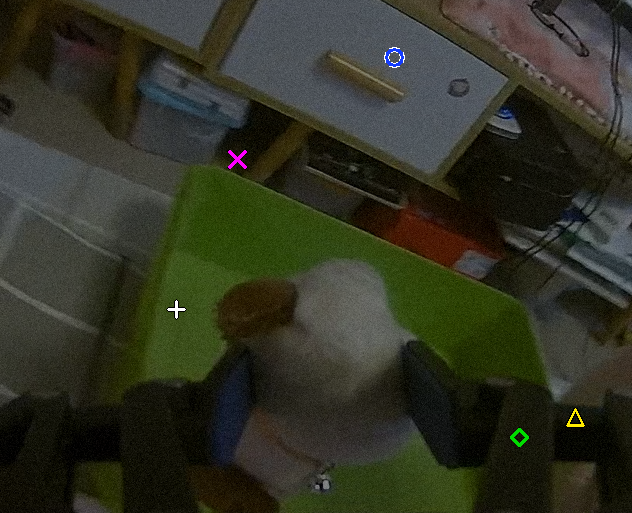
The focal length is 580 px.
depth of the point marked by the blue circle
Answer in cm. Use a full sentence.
The point marked by the blue circle has a depth from the camera of 76.4 centimetres.
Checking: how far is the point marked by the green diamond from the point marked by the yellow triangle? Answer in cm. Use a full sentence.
The estimated distance from the point marked by the yellow triangle to the point marked by the green diamond is 2.0 centimetres.
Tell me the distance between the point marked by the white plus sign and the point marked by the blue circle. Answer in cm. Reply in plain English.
Straight-line distance, the point marked by the white plus sign to the point marked by the blue circle: 56.2 centimetres.
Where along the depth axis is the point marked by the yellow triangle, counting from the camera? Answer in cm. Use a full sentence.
The distance between the lens and the point marked by the yellow triangle is 9.3 centimetres.
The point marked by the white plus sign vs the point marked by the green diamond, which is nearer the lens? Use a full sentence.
Of the point marked by the white plus sign and the point marked by the green diamond, the one in front from the camera's view is the point marked by the green diamond.
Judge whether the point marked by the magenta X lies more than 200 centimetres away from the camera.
No.
